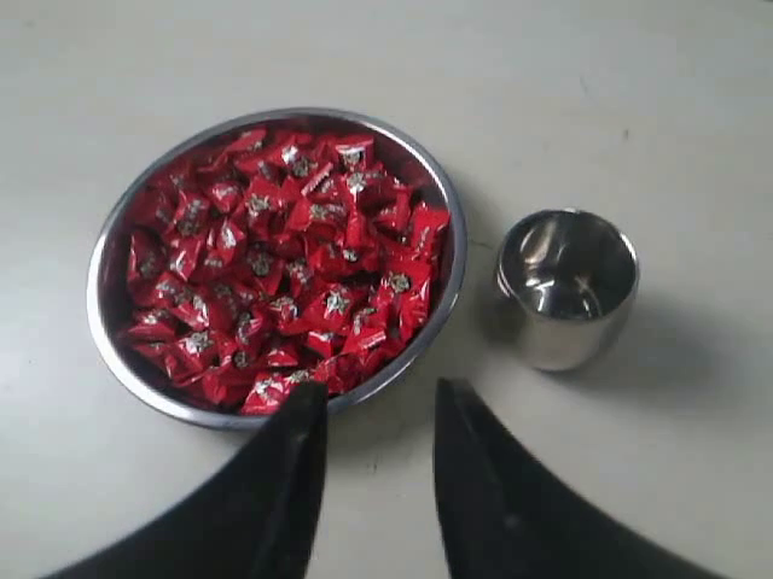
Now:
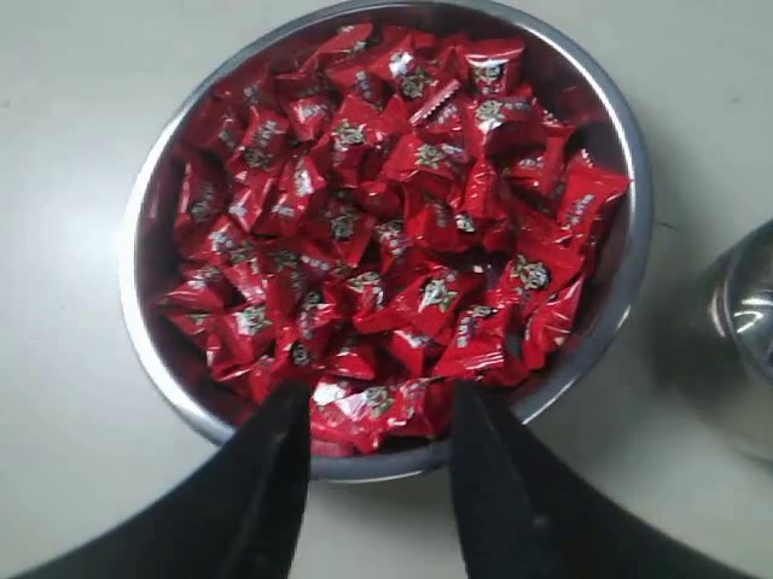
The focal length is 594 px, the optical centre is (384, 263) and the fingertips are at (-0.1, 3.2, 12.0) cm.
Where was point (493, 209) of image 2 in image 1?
[366, 240]
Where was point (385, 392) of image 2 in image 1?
[307, 373]
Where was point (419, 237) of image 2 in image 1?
[318, 265]
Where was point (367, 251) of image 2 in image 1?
[281, 284]
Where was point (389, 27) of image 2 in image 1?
[278, 131]
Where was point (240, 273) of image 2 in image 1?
[184, 310]
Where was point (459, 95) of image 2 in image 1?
[334, 173]
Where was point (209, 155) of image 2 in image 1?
[148, 230]
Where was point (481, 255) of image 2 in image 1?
[363, 277]
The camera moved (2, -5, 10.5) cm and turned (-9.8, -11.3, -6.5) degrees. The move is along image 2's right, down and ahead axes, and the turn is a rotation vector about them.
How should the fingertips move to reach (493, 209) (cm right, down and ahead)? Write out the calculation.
In image 1: (366, 240)
Lens distortion: small
Corrected for the turn = (366, 240) rotated by (9.8, 11.3, 6.5) degrees = (494, 140)
Disparity in y = 140 - 209 = -69 px
Pixels from centre = 140 - 263 = -123 px
Depth = (focal length × move down - pixels from centre × move ahead) / disparity = (594 × (-5) - (-123) × 10.5) / (-69) = (-2970 - (-1291.5)) / (-69) = -1678.5 / (-69) = 24.3 cm
Right of the camera = (x - centre x) × depth / focal length = (493 - 384) × 24.3 / 594 = 4.5 cm
Down from the camera = (y - centre y) × depth / focal length = (209 - 263) × 24.3 / 594 = -2.2 cm
From the fingertips = (right, down, depth) - fingertips = (4.5, -2.2, 24.3) - (-0.1, 3.2, 12.0) = (4.6, -5.4, 12.3) cm
Would the fingertips close on that exact spot? no
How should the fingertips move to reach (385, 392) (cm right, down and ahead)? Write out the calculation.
In image 1: (307, 373)
Lens distortion: small
Corrected for the turn = (307, 373) rotated by (9.8, 11.3, 6.5) degrees = (419, 267)
Disparity in y = 267 - 392 = -125 px
Pixels from centre = 267 - 263 = 4 px
Depth = (focal length × move down - pixels from centre × move ahead) / disparity = (594 × (-5) - 4 × 10.5) / (-125) = (-2970 - 42) / (-125) = -3012 / (-125) = 24.1 cm
Right of the camera = (x - centre x) × depth / focal length = (385 - 384) × 24.1 / 594 = 0.0 cm
Down from the camera = (y - centre y) × depth / focal length = (392 - 263) × 24.1 / 594 = 5.2 cm
From the fingertips = (right, down, depth) - fingertips = (0.0, 5.2, 24.1) - (-0.1, 3.2, 12.0) = (0.1, 2.0, 12.1) cm
Would the fingertips close on that exact spot? no
